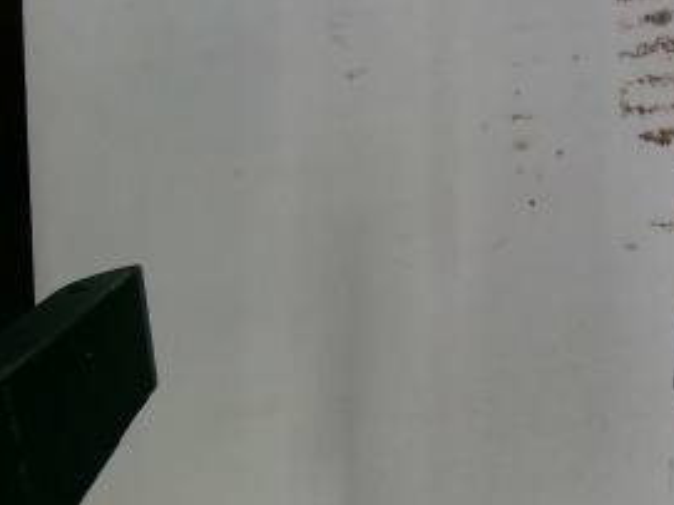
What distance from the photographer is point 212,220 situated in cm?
20.4

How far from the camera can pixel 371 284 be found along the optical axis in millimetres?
202

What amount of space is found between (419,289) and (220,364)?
0.260 feet

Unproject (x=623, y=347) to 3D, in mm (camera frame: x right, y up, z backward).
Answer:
(109, -36, -200)

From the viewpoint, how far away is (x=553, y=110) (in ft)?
0.657

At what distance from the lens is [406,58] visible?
20.2cm

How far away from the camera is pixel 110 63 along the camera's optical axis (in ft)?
0.672

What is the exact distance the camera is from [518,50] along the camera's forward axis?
201mm

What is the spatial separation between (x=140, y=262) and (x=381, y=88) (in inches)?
4.37

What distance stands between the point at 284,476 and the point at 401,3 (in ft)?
0.600

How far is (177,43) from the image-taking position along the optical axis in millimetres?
204

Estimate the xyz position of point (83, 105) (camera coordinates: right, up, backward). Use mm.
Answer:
(-94, 55, -205)

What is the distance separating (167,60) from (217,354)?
0.365 feet

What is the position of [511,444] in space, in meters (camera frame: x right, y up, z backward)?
(0.066, -0.073, -0.201)

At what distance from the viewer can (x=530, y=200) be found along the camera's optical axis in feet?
0.659

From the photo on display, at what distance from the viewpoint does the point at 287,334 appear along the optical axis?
0.203 meters

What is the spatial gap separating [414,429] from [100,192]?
147 millimetres

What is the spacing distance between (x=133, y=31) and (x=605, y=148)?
0.183 metres
